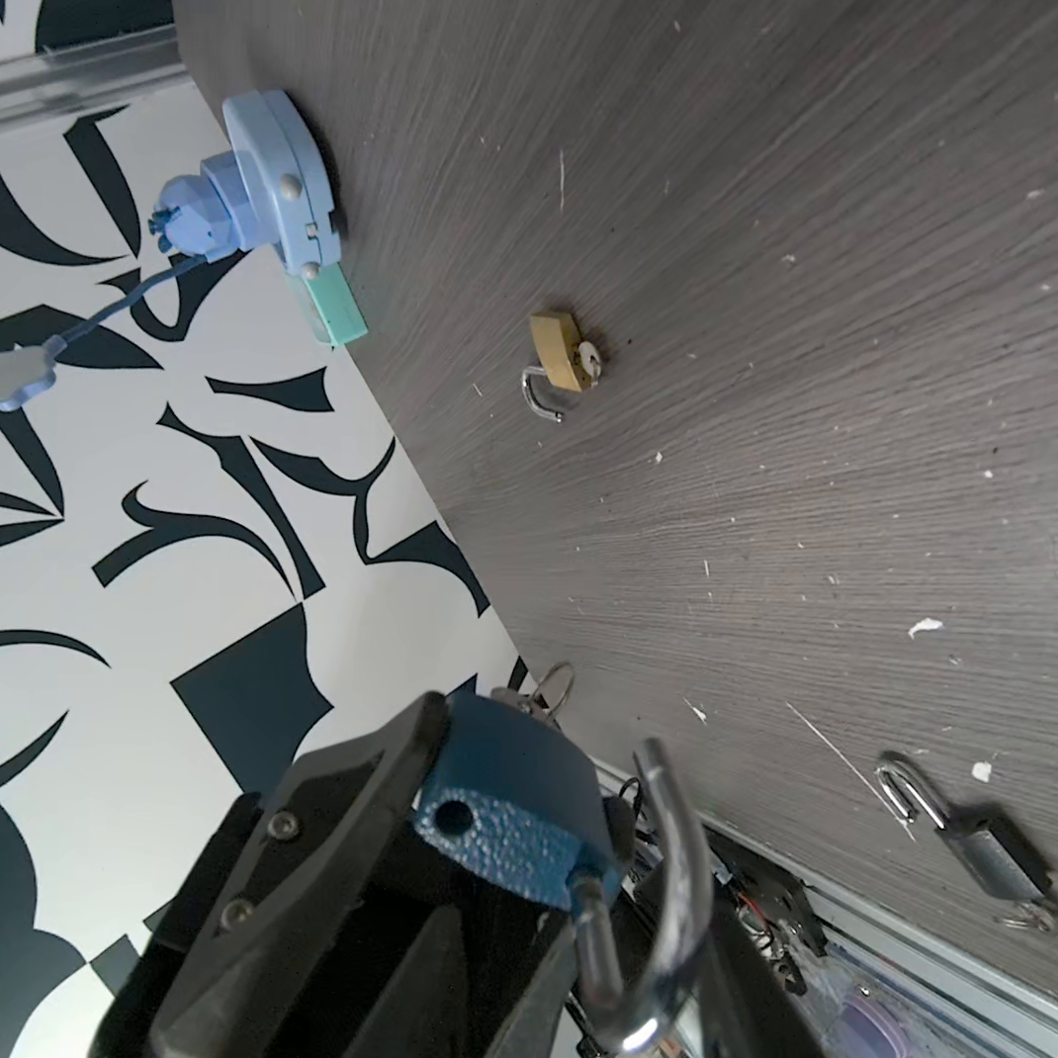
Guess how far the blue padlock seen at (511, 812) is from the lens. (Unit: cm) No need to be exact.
11 centimetres.
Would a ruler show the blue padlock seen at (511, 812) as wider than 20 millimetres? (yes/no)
Yes.
